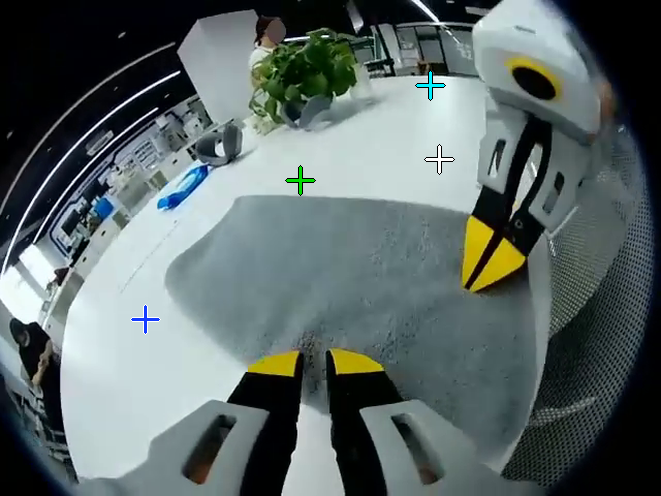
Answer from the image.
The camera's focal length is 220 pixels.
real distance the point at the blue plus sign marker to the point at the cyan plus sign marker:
128.3 centimetres
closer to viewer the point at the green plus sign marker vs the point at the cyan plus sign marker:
The point at the green plus sign marker
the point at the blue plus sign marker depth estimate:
22.0 centimetres
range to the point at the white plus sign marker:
25.7 centimetres
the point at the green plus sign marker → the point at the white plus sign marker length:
21.1 centimetres
